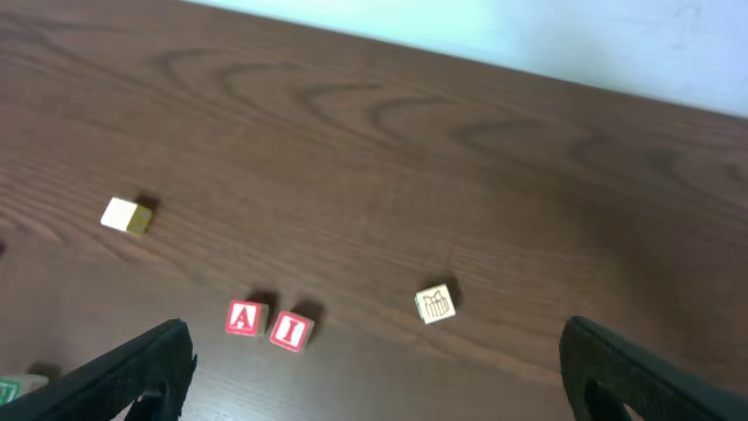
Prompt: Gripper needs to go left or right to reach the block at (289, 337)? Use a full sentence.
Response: Relative to the gripper, the block at (289, 337) is on the left.

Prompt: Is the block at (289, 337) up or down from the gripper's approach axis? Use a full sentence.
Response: To aim directly at the block at (289, 337), the end effector must shift, in its own frame, down.

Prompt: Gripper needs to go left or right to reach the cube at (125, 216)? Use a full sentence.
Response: Relative to the gripper, the cube at (125, 216) is on the left.

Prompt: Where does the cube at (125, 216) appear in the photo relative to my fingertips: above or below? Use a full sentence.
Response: In the photo, the cube at (125, 216) is above the fingertips.

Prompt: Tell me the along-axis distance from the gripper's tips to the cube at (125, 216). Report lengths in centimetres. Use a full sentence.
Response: The approach-axis offset between the TCP and the cube at (125, 216) is 28.4 cm.

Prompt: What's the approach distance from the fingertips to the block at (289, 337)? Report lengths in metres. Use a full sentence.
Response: Only counting the approach direction, the block at (289, 337) is forward of the fingertip plane by 0.202 m.

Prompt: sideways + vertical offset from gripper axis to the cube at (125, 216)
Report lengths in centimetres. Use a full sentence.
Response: The sideways and vertical offset from the gripper's axis to the cube at (125, 216) is 26.0 cm left and 10.2 cm down.

